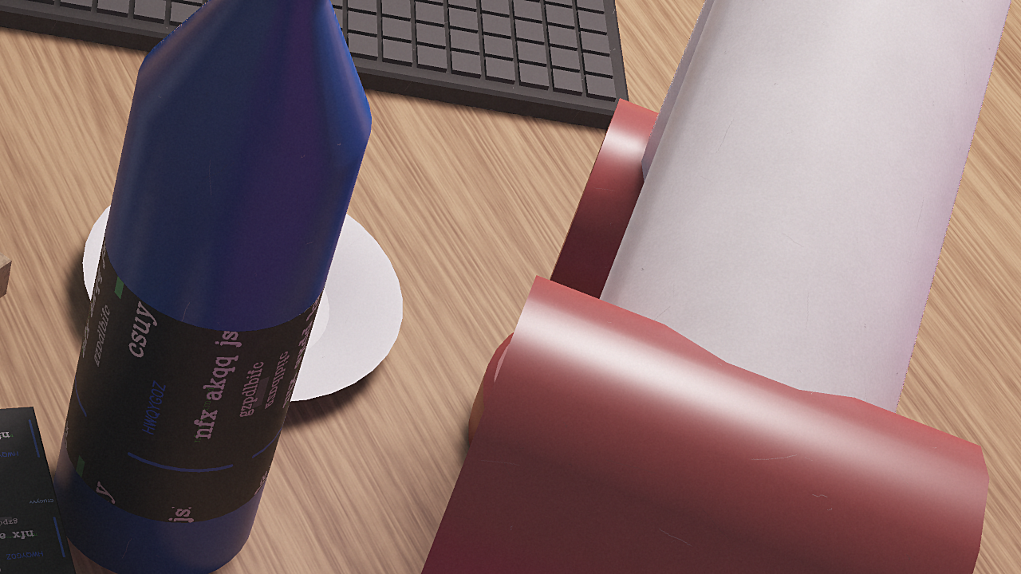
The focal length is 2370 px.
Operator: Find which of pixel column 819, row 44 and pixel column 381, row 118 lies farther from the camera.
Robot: Pixel column 381, row 118.
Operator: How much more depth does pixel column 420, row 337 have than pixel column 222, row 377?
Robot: 23.1 cm.
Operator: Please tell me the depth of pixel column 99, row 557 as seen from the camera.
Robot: 99.5 cm.
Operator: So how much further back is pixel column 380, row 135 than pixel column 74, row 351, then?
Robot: 16.5 cm.
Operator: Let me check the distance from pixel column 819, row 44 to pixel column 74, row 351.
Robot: 54.5 cm.
